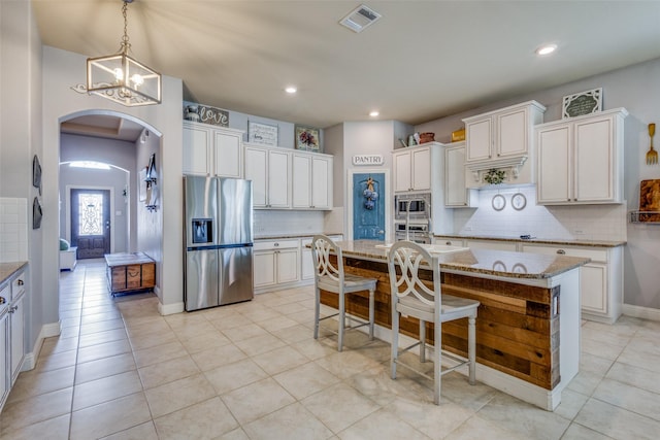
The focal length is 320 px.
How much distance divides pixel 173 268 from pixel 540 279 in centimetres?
381

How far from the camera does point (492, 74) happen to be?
12.5ft

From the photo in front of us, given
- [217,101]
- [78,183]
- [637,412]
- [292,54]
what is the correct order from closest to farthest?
[637,412] → [292,54] → [217,101] → [78,183]

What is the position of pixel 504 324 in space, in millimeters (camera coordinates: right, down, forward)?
(1188, 708, 2164)

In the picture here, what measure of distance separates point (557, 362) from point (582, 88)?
11.8ft

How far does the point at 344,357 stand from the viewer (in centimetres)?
272

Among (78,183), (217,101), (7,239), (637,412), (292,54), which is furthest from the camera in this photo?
(78,183)

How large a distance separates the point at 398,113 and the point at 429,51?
6.46ft

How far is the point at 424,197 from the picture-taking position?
5.05 m

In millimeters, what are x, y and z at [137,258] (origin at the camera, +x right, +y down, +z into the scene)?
(-3173, 629, 5254)

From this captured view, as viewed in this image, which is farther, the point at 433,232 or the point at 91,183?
the point at 91,183

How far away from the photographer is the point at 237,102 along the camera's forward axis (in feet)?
15.7

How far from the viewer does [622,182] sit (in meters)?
3.60

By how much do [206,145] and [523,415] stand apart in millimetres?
4403

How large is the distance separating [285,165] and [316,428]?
421 centimetres

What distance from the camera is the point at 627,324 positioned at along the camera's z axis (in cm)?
344

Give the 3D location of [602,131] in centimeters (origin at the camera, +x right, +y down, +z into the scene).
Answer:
(303, -98, 354)

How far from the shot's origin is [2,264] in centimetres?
232

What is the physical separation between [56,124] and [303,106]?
9.89 ft

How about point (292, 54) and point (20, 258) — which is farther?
point (292, 54)

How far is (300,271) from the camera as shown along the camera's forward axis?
5.34m

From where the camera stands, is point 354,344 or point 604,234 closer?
point 354,344

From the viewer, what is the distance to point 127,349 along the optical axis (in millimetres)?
2918
